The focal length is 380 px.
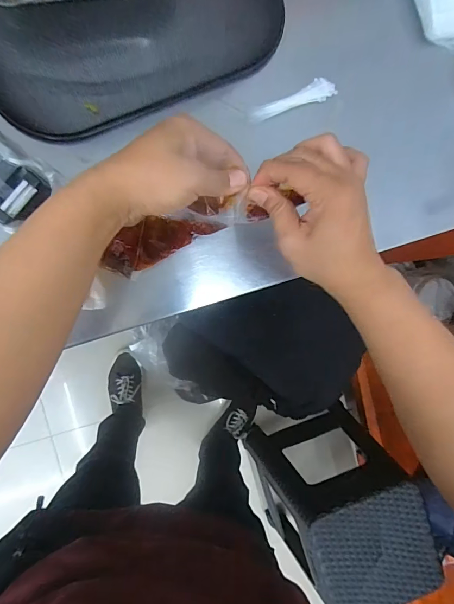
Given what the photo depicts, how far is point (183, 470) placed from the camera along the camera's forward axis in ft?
3.961

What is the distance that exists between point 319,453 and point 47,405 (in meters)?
0.926

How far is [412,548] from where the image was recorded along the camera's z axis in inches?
31.91

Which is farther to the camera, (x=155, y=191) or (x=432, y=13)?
(x=432, y=13)

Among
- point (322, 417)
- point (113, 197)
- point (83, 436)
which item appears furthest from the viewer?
point (83, 436)

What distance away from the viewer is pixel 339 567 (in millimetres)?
835

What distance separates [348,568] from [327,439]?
1.690ft

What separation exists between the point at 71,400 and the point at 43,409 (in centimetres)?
8.8

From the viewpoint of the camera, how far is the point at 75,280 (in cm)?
27.3

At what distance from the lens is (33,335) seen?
26.3cm

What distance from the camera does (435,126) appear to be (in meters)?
0.492

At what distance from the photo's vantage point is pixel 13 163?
34.0cm

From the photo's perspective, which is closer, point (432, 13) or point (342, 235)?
point (342, 235)

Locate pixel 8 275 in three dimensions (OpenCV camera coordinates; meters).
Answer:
(-0.139, -0.017, 0.240)

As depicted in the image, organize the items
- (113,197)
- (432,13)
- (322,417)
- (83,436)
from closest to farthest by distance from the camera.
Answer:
(113,197) → (432,13) → (322,417) → (83,436)

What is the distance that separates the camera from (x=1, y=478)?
113.8cm

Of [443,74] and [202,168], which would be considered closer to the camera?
[202,168]

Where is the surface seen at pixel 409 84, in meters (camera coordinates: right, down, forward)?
(0.237, -0.283, 0.489)

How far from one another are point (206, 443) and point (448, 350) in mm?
1044

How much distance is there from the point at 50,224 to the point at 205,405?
106.0cm

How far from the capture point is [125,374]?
1.202 metres

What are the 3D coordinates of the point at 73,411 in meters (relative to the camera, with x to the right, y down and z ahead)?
(-0.511, 0.363, 1.254)

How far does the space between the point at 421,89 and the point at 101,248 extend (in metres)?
0.461
